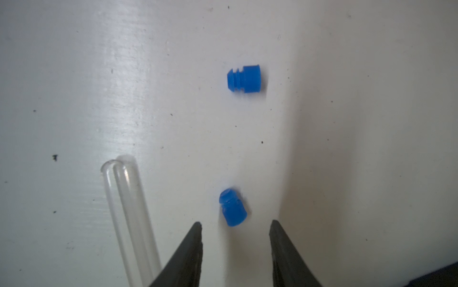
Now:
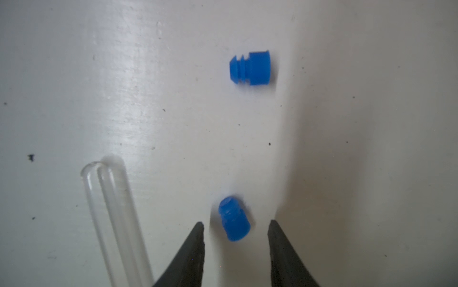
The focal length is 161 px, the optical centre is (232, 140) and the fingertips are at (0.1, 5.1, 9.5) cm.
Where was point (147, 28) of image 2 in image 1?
[158, 46]
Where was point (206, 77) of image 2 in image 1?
[208, 86]
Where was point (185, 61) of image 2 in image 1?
[190, 73]
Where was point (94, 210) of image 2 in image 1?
[112, 202]
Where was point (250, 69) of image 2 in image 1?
[244, 80]
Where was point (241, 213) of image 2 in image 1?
[238, 203]
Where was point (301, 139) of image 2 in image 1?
[289, 138]
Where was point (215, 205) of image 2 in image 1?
[216, 196]
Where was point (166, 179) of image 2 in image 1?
[173, 174]
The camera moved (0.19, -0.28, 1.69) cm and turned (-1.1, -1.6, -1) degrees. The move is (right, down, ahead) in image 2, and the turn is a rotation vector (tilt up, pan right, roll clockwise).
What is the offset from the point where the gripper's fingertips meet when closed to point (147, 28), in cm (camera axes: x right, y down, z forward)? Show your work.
In image 1: (158, 46)
Lens distortion: small
Without the rotation = (158, 46) rotated by (1.1, 1.6, 1) degrees = (164, 42)
Shift in x = 164 - 147 = 17 px
Pixels from centre = 164 - 232 = -68 px
Depth = (focal length × move right - pixels from centre × move ahead) / shift = (161 × 0.19 - (-68) × 1.69) / 17 = (30.59 - (-114.92)) / 17 = 145.51 / 17 = 8.6 cm
Right of the camera ≈ -4.6 cm
Down from the camera ≈ -5.6 cm
From the fingertips = (right, down, depth) - fingertips = (-4.6, -5.6, 8.6) - (0.1, 5.1, 9.5) = (-4.7, -10.7, -0.9) cm
Would the fingertips close on that exact spot? no
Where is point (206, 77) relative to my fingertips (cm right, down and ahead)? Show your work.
In image 1: (208, 86)
Lens distortion: small
Without the rotation = (208, 86) rotated by (1.1, 1.6, 1) degrees = (213, 82)
Shift in x = 213 - 206 = 7 px, too small to triangulate
Depth by eye ≈ 9.4 cm
Right of the camera ≈ -1.5 cm
Down from the camera ≈ -3.4 cm
From the fingertips = (right, down, depth) - fingertips = (-1.5, -3.4, 9.4) - (0.1, 5.1, 9.5) = (-1.6, -8.5, -0.1) cm
Would the fingertips close on that exact spot? no
